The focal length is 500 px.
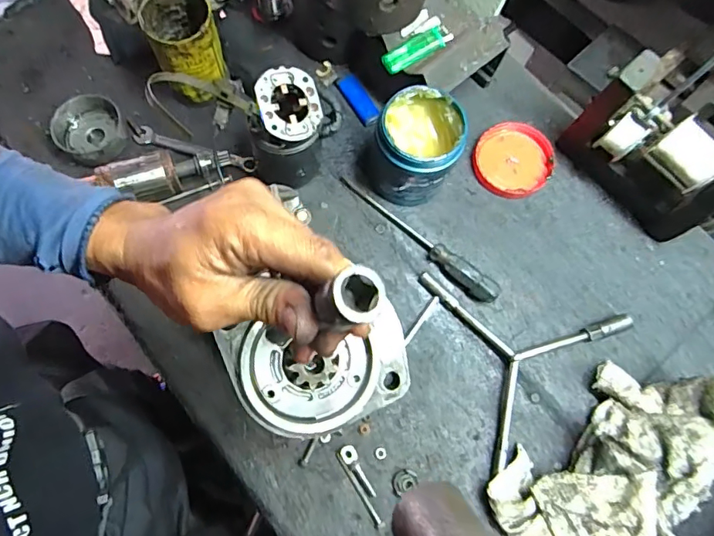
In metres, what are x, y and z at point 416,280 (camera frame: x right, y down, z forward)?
(0.065, 0.014, 0.563)

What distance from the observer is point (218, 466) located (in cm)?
90.3

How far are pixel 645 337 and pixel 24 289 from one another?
1403mm

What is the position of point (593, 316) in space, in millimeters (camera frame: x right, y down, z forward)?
(259, 53, 577)

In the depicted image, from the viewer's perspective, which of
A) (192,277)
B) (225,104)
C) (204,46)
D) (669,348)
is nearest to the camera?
(192,277)

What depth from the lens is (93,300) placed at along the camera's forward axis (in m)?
1.337

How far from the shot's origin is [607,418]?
0.517 m

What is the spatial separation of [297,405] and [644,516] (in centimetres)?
34.6

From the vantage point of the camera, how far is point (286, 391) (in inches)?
12.70

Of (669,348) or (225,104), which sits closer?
(225,104)

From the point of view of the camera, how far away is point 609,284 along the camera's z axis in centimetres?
59.0

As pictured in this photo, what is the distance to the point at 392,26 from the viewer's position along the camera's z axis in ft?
1.510

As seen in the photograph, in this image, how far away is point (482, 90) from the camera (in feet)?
2.104

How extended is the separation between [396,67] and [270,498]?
1.527 ft

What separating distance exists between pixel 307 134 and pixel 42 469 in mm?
352

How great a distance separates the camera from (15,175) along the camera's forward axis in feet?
0.909

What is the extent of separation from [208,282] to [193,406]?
0.318 meters

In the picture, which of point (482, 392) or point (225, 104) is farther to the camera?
point (482, 392)

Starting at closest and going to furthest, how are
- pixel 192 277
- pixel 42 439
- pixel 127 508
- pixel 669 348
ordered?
pixel 192 277
pixel 42 439
pixel 127 508
pixel 669 348

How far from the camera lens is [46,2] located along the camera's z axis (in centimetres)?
62.0

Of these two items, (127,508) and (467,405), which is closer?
(127,508)

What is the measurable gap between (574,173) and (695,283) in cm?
18.0

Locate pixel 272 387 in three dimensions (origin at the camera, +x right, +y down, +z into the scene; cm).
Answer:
(-5.5, 7.7, 32.0)
